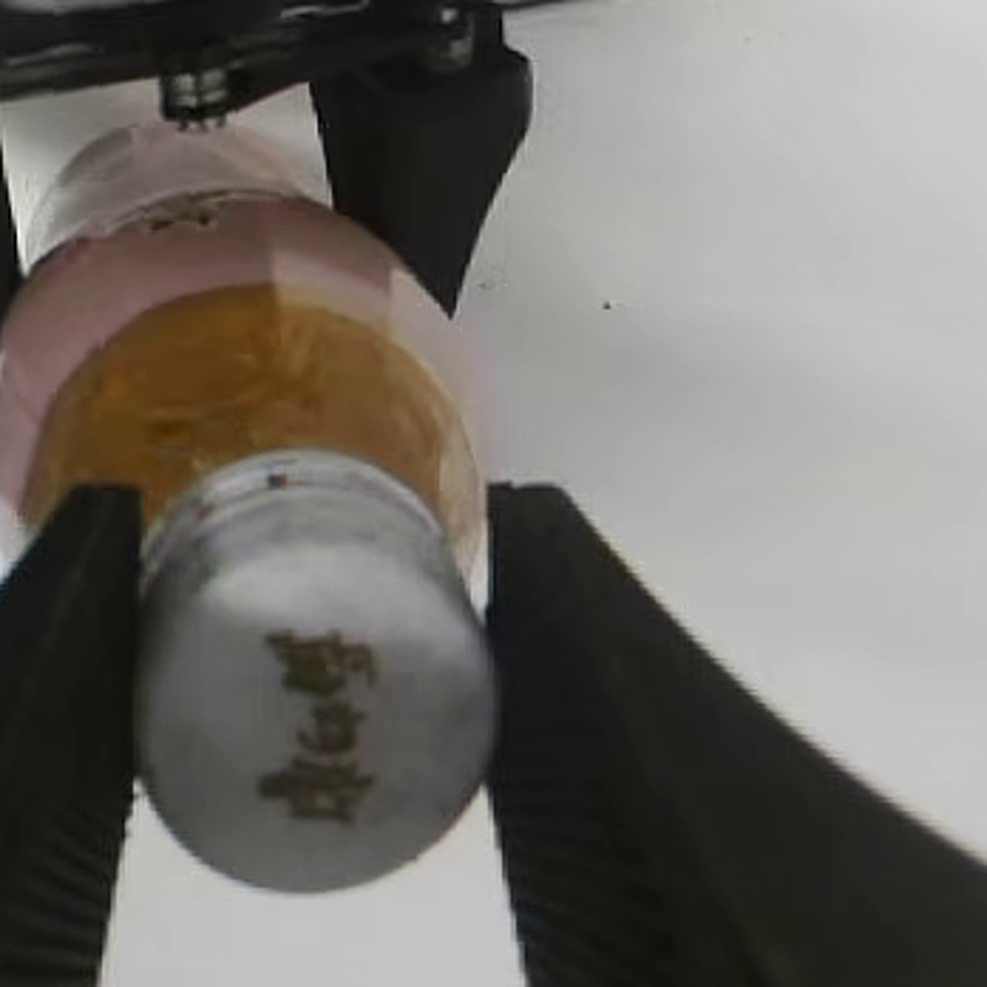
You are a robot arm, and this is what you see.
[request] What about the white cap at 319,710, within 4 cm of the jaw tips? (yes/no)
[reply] Yes
